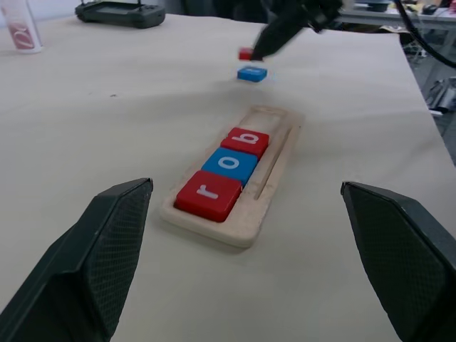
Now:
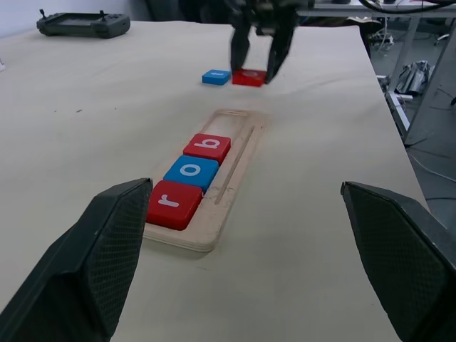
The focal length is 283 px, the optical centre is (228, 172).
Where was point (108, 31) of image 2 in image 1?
[144, 21]
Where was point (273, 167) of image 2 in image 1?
[312, 167]
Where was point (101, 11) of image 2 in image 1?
[139, 2]
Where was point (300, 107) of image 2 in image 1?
[339, 109]
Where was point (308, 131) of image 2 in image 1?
[348, 134]
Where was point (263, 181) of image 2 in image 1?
[302, 180]
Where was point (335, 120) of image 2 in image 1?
[376, 125]
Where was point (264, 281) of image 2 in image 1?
[306, 284]
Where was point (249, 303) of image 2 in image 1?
[290, 305]
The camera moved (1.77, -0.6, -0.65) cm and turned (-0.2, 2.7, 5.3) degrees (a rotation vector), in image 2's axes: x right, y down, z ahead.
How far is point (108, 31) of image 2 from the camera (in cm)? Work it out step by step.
Same point in image 1: (144, 21)
Lens distortion: small
With the camera's turn undone = (144, 21) rotated by (0.2, -2.7, -5.3) degrees = (115, 26)
Shift in x = 115 - 108 = 7 px, too small to triangulate
Estimated depth ≈ 58.2 cm
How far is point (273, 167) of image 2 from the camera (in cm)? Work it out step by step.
Same point in image 1: (312, 167)
Lens distortion: small
With the camera's turn undone = (312, 167) rotated by (0.2, -2.7, -5.3) degrees = (297, 159)
Shift in x = 297 - 273 = 24 px
Pixels from centre = 297 - 228 = 69 px
Depth = (focal length × move right - pixels from centre × move ahead) / shift = (283 × 1.77 - 69 × (-0.65)) / 24 = (500.91 - (-44.85)) / 24 = 545.76 / 24 = 22.7 cm
